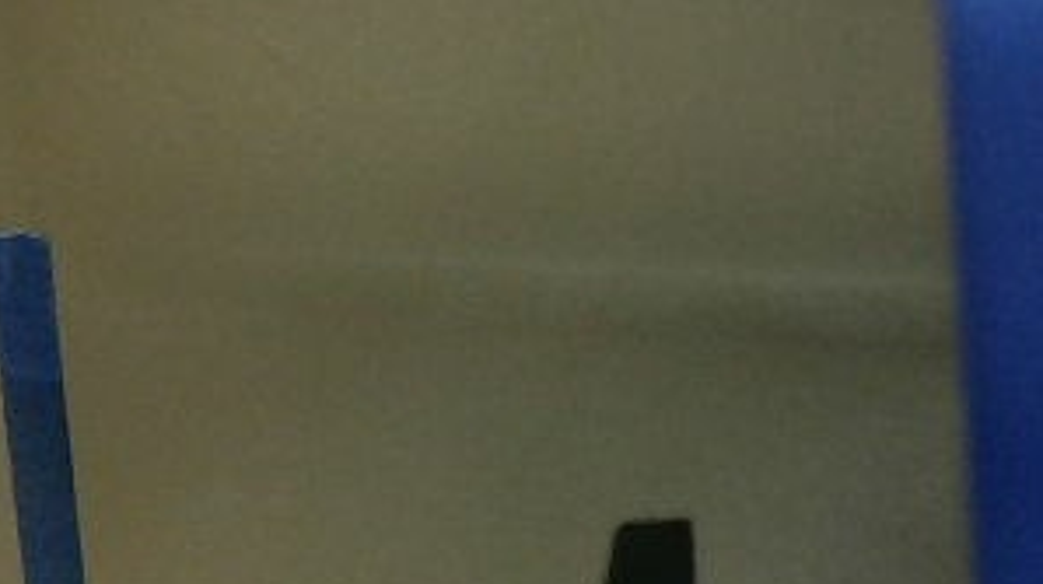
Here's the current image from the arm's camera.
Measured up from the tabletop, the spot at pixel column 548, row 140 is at 0 millimetres.
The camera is 212 millimetres above the tabletop.
